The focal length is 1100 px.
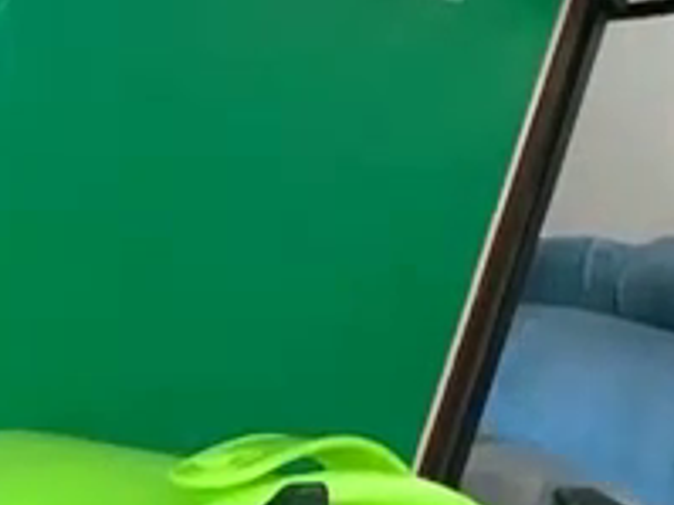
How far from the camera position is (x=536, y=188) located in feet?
1.197

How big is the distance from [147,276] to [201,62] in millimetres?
54

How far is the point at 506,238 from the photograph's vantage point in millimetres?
356

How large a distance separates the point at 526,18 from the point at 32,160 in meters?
0.173

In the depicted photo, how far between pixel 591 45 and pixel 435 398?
0.432ft

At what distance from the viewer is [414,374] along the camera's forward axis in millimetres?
335

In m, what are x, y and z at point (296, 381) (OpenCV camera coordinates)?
(-0.011, 0.036, 0.304)

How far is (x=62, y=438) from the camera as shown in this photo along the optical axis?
24.5cm

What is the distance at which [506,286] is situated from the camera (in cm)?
35.9

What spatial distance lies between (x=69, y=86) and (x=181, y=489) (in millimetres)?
127

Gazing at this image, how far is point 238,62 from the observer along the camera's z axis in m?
0.282

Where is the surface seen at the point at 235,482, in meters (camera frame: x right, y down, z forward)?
(-0.014, 0.032, 0.151)

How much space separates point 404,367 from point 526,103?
95mm

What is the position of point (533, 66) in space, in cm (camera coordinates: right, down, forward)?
(6.3, -5.9, 35.6)

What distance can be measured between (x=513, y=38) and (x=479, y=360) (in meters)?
0.102

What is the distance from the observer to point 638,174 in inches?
71.90

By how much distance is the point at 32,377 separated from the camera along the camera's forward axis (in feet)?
0.826

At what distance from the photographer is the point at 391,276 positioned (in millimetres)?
324
